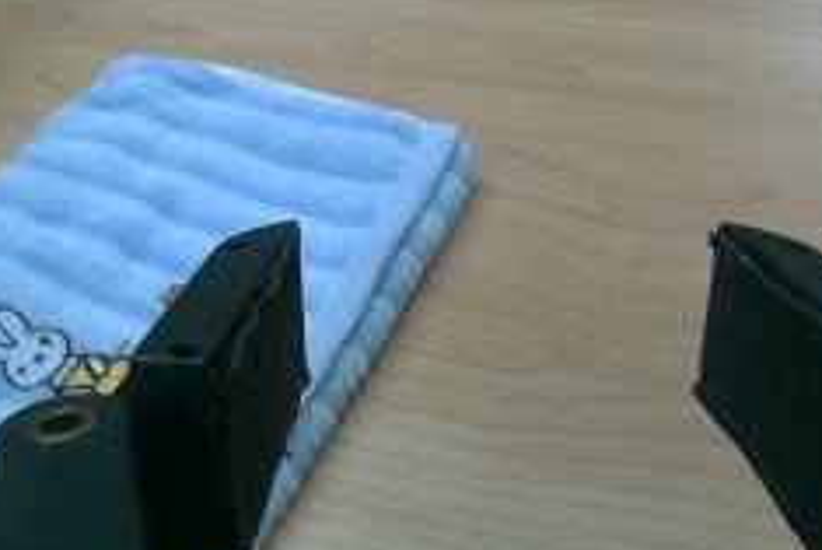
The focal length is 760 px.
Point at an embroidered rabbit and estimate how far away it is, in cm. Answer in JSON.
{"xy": [36, 359], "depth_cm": 21.0}
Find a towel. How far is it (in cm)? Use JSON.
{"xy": [197, 152], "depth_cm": 26.5}
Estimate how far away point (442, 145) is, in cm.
25.6
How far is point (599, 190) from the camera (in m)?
0.27
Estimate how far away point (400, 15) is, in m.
0.36
